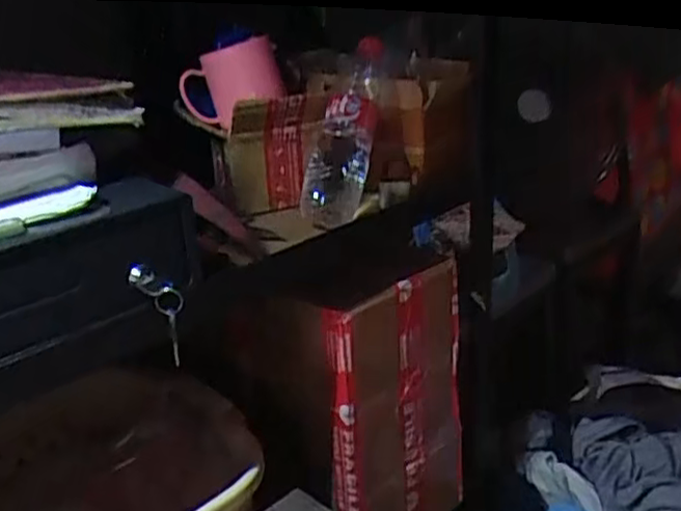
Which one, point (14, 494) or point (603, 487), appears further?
point (603, 487)

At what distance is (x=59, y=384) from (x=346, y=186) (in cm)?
39.5

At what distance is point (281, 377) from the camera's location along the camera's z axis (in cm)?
101.5

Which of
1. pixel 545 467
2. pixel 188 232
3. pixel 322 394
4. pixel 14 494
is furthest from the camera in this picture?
pixel 545 467

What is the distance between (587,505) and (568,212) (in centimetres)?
47.5

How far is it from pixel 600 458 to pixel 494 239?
42.4cm

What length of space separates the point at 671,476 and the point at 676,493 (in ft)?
0.133

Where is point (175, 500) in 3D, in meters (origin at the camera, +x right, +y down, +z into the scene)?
(-0.190, 0.282, 0.819)

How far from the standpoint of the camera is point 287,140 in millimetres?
802

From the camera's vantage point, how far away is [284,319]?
90.5cm

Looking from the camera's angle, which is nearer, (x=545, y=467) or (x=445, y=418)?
(x=445, y=418)

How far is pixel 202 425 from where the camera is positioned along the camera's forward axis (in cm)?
85.3

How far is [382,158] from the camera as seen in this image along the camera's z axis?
2.635 feet

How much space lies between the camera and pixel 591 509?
1.093 meters

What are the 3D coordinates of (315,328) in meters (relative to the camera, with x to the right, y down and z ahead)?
(-0.033, 0.095, 0.920)

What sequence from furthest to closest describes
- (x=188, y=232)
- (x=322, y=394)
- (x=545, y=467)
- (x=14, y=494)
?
(x=545, y=467) → (x=322, y=394) → (x=14, y=494) → (x=188, y=232)

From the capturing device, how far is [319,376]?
1.017 meters

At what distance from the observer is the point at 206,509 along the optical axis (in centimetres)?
69.5

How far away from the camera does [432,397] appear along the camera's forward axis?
93.6 centimetres

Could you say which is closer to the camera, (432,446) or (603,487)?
(432,446)

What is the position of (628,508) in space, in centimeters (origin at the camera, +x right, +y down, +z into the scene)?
(43.3, 38.0, 106.7)

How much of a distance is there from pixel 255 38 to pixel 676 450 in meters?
0.902

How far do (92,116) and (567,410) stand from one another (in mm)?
1103
